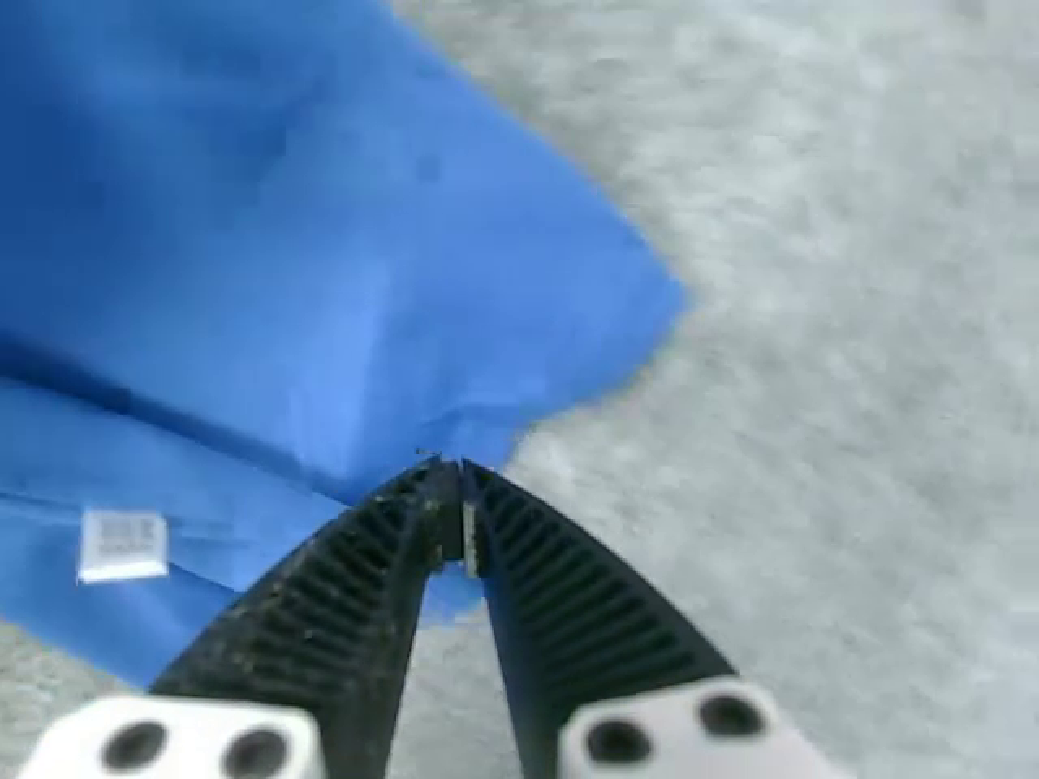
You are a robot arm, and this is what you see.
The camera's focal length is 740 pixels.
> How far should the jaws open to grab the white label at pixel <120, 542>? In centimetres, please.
approximately 2.1 cm
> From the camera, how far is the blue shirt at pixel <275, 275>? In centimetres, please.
approximately 17.6 cm
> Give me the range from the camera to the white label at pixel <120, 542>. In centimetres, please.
approximately 18.8 cm
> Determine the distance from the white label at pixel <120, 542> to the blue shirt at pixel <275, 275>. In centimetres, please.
approximately 8.0 cm
